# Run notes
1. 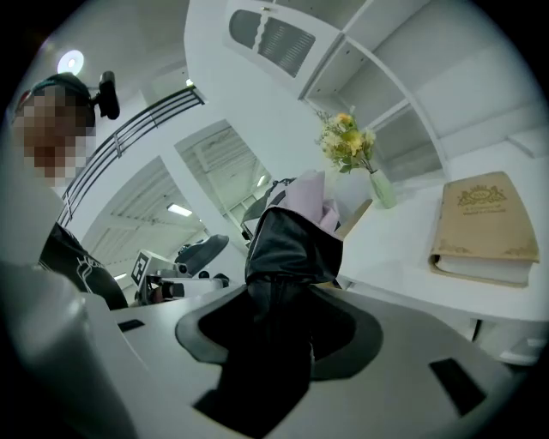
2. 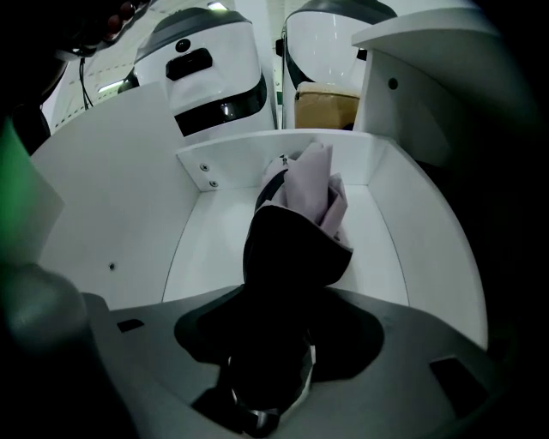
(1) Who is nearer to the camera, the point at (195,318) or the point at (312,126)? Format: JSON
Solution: {"result": "point at (195,318)"}
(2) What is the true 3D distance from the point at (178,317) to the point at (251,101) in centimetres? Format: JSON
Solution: {"result_cm": 59.9}
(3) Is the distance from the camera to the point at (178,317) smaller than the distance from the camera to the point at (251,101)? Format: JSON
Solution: {"result": true}
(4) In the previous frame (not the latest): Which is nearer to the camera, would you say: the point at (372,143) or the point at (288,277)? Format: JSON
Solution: {"result": "point at (288,277)"}
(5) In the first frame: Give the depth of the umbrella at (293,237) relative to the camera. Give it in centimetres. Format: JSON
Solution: {"result_cm": 10.4}
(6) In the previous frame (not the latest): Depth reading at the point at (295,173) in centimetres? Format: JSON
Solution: {"result_cm": 121.7}
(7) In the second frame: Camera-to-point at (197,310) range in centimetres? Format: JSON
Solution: {"result_cm": 5.7}
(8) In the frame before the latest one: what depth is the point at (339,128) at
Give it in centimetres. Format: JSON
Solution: {"result_cm": 28.4}
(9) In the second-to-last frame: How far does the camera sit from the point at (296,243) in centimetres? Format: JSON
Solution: {"result_cm": 10.3}
